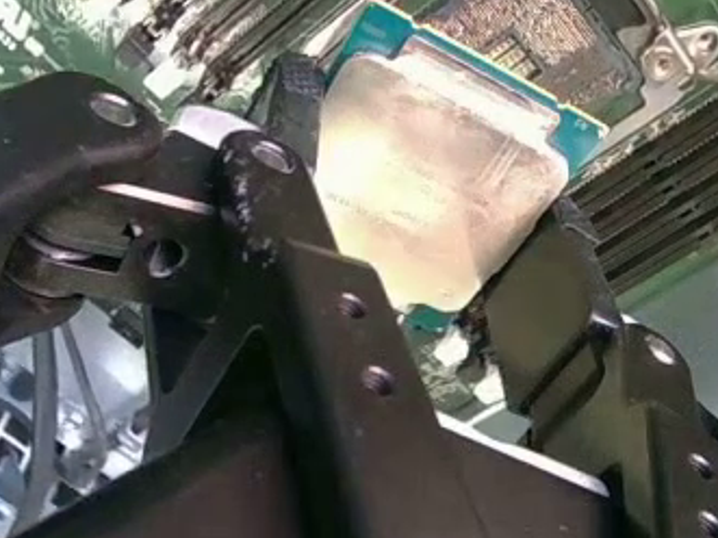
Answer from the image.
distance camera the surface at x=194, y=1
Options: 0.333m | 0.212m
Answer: 0.212m
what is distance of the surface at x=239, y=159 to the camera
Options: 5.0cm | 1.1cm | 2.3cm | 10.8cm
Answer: 10.8cm
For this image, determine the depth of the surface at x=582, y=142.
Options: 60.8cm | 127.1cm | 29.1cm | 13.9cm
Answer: 13.9cm
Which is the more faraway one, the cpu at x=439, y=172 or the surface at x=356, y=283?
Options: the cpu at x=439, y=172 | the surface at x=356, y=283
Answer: the cpu at x=439, y=172
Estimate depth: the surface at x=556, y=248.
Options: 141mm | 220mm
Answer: 141mm
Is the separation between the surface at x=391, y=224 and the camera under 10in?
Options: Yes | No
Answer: Yes
